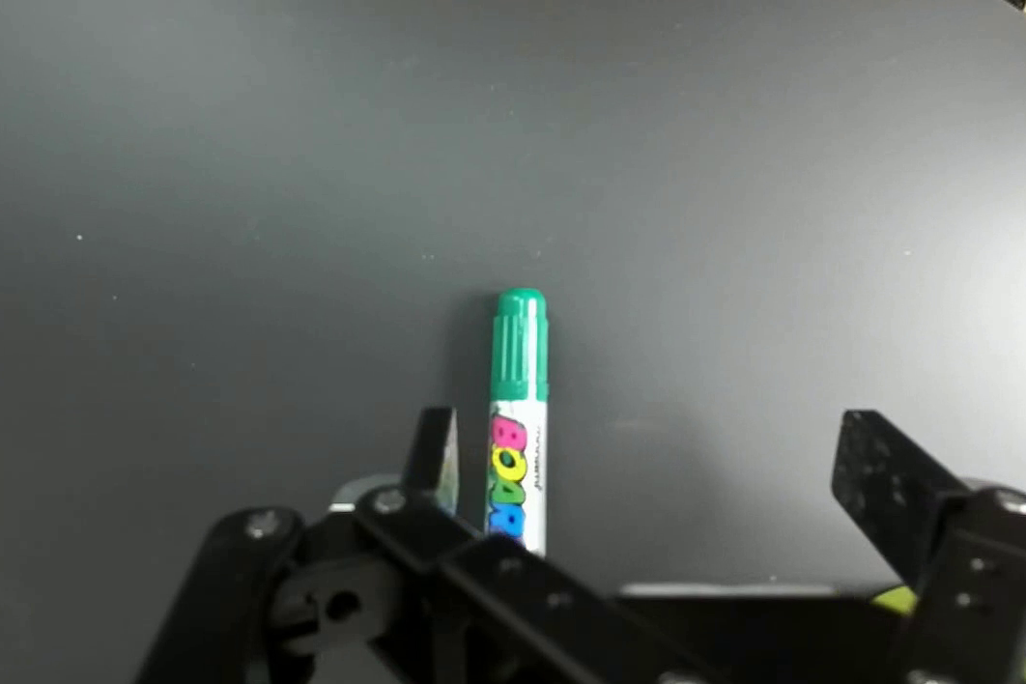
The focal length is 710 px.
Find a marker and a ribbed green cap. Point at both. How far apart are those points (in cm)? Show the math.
Marker: at (516, 518), depth ≈ 20.3 cm
Ribbed green cap: at (520, 325), depth ≈ 20.9 cm
Difference across the image ≈ 5.6 cm
Depth difference = 20.9 − 20.3 = 0.6 cm
Distance = √(difference across the image² + depth difference²) = √(5.6² + 0.6²) = 5.6 cm
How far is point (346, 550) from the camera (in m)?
0.11
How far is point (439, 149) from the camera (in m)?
0.22
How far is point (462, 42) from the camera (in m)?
0.23
